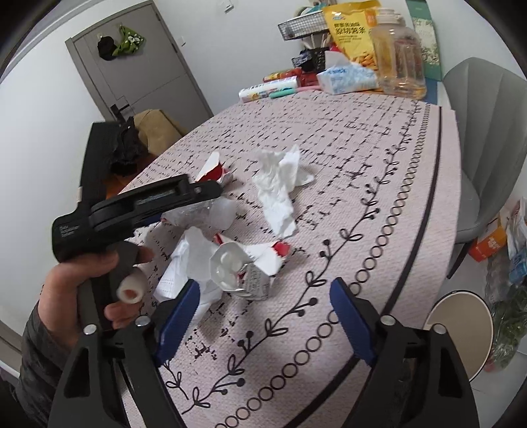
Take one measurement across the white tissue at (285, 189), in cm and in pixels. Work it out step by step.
Physical span ≈ 6.0 cm
Edge pixels: (258, 199), (311, 181)
Apparent span = √((311 − 258)² + (199 − 181)²) = 56 px
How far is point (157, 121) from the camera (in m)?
0.668
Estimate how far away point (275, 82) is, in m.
0.494
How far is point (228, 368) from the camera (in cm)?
11.7
